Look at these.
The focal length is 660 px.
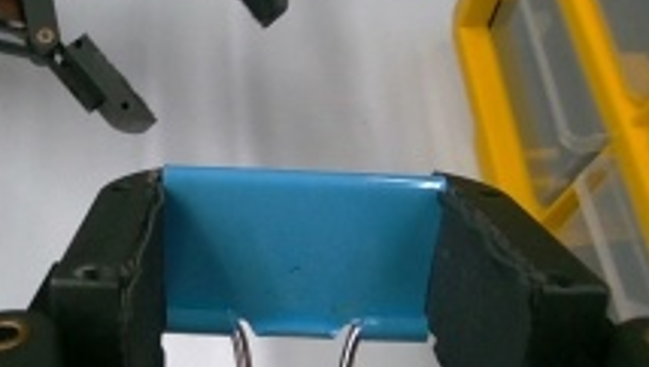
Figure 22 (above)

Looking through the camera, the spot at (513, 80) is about 34.6cm away.
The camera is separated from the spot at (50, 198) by 33.7cm.
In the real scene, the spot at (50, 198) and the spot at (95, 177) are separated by 2.7cm, point to point.
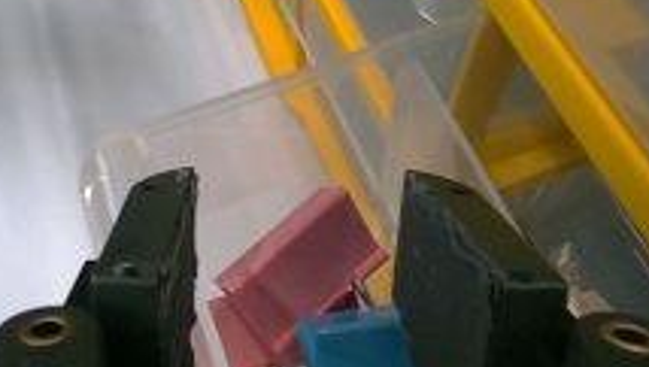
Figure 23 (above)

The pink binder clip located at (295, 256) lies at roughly 17.3cm from the camera.
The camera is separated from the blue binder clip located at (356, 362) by 13.5cm.
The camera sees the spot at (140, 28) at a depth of 40.6cm.
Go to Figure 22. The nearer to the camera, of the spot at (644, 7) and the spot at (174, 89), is the spot at (644, 7).
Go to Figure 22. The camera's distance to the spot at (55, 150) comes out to 34.9cm.
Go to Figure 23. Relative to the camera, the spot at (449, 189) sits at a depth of 10.0cm.
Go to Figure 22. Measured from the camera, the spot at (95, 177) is 34.5cm away.
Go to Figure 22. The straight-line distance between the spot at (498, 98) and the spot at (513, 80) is 1.5cm.
